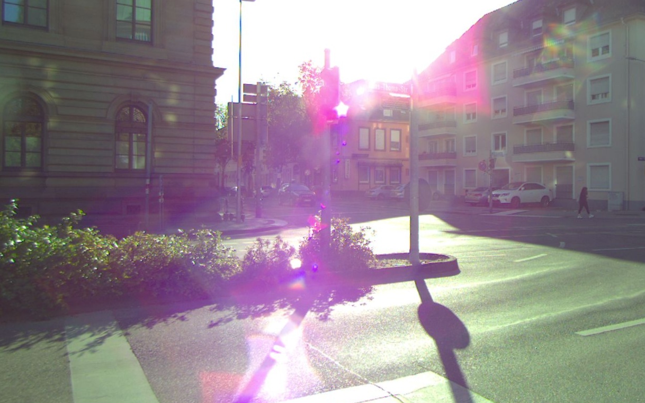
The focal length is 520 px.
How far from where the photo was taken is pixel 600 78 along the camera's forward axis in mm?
32334

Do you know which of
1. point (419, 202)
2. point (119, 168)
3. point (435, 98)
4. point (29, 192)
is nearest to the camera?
point (419, 202)

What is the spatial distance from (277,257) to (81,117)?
13452mm

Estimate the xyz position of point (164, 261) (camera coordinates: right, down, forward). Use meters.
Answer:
(-2.06, 0.74, 6.90)

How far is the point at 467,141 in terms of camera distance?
43.8 m

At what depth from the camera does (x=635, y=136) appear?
30.6 metres

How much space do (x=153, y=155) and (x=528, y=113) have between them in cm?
2692

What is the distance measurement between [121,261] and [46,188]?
12.8m

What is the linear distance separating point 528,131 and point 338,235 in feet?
108

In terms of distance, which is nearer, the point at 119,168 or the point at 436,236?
the point at 436,236

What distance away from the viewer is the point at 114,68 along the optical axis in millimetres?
18523

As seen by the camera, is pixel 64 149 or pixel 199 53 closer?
pixel 64 149

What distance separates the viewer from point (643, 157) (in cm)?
3037

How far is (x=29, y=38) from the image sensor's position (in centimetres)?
1712

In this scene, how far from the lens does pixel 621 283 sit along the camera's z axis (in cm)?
752

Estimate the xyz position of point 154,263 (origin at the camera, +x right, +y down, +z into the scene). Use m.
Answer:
(-2.22, 0.78, 6.97)

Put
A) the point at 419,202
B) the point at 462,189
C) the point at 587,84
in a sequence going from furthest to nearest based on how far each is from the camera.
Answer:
the point at 462,189
the point at 587,84
the point at 419,202

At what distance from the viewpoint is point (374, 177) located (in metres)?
57.5

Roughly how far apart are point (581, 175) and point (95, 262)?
1320 inches

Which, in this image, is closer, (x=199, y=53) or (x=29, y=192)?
(x=29, y=192)

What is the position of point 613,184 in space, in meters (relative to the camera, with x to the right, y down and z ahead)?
(17.86, -1.05, 31.65)

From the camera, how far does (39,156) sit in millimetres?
17874

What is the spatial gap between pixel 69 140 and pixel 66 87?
1.73 meters
